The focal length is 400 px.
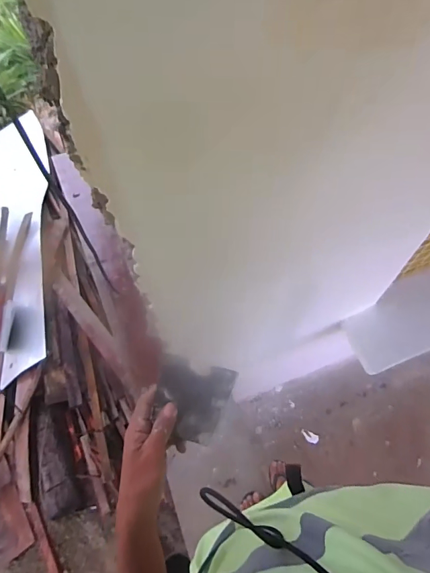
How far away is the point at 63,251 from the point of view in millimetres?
2769

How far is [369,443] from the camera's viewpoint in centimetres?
191.0

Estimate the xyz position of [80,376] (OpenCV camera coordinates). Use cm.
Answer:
(-77.5, 51.9, 233.3)

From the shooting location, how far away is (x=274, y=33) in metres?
0.385

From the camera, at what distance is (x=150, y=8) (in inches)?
13.19

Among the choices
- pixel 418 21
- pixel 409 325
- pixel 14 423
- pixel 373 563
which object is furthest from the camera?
pixel 14 423

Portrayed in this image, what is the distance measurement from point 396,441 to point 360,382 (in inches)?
12.01

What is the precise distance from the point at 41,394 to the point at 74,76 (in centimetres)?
227.5

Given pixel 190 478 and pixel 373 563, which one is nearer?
pixel 373 563

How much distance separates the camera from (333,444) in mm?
1913

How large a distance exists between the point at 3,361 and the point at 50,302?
1.449 feet

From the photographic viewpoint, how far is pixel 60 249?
277.2cm

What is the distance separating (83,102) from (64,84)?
0.073 feet

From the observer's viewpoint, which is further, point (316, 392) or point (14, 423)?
point (14, 423)

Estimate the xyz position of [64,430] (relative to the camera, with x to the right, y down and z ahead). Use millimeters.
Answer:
(-850, 812, 2273)

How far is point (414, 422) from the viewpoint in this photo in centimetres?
195.4

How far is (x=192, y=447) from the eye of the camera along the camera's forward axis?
146.3 cm

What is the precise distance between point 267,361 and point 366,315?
70.1 cm

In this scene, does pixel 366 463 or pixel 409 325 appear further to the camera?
pixel 366 463

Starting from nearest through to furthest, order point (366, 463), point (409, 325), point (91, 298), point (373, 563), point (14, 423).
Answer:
point (373, 563) < point (409, 325) < point (366, 463) < point (14, 423) < point (91, 298)

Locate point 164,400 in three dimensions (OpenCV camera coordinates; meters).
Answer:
(-0.063, 0.145, 0.509)

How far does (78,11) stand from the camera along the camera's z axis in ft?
0.994

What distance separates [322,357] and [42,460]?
1610mm
